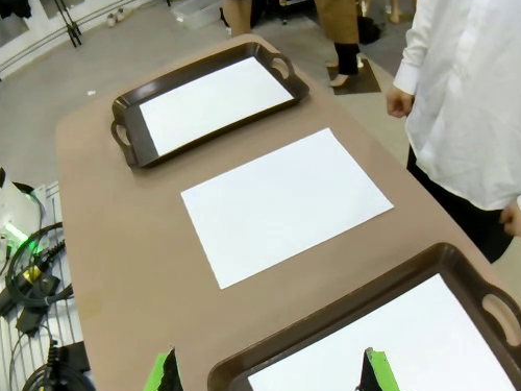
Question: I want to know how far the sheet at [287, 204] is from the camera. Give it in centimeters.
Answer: 59.9

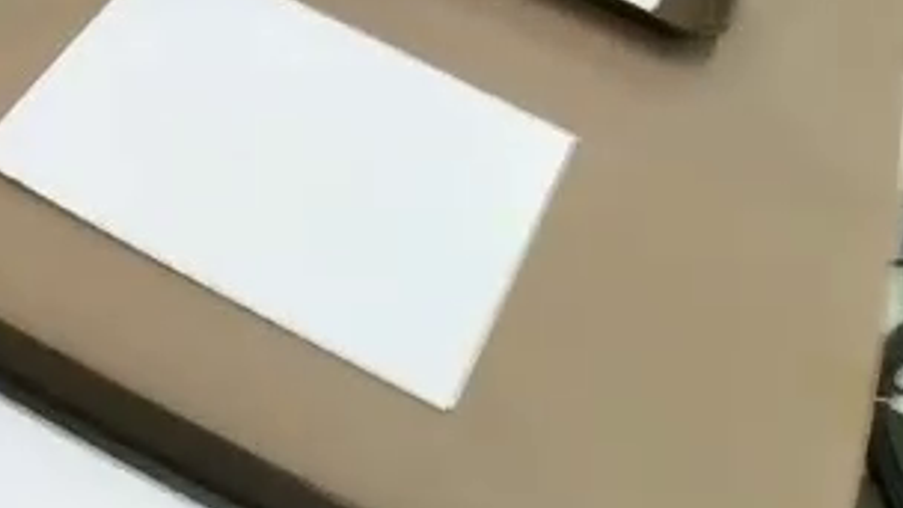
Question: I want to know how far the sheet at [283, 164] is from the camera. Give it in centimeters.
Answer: 61.3

